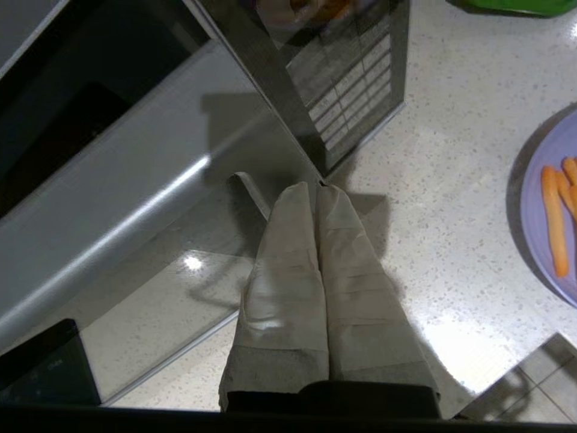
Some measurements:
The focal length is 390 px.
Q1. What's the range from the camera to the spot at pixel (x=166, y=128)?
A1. 4.6 inches

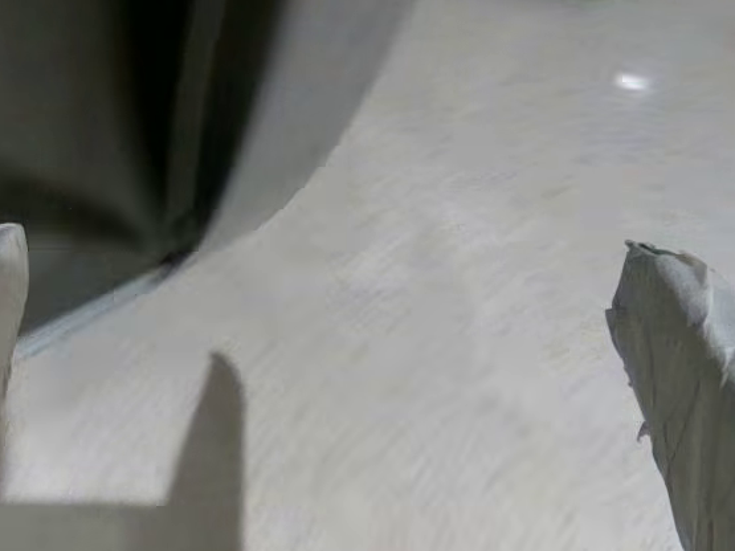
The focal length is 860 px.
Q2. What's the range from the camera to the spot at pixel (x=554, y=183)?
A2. 15.7 inches

